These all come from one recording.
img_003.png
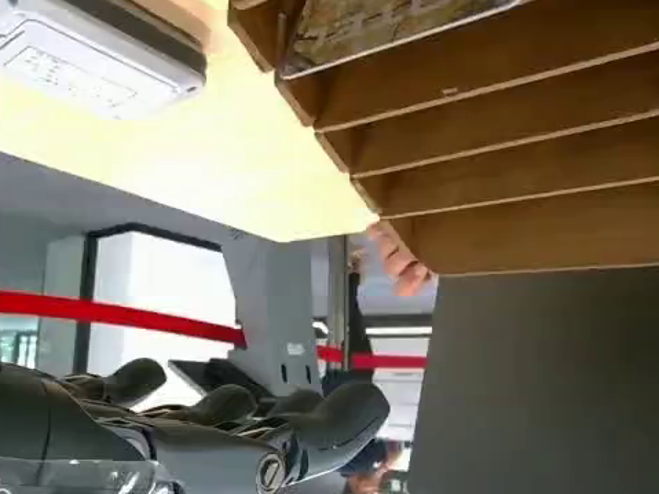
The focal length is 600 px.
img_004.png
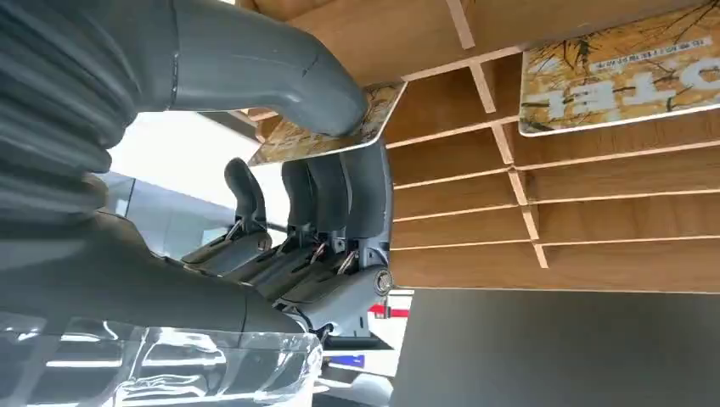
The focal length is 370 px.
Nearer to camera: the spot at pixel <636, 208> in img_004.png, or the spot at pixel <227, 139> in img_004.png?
The spot at pixel <636, 208> in img_004.png
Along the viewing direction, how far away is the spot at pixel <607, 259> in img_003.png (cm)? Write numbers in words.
Twenty-two centimetres
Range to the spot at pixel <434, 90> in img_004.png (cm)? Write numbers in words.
Sixteen centimetres
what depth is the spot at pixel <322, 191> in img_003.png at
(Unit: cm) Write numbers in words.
Sixty-one centimetres
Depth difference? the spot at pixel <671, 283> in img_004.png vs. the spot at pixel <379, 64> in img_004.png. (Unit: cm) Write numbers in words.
Three centimetres
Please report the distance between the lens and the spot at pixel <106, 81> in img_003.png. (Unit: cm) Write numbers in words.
Thirty-three centimetres
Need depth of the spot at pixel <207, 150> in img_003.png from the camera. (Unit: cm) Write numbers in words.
Fifty centimetres
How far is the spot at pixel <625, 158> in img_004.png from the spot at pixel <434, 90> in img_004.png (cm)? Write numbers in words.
Eight centimetres
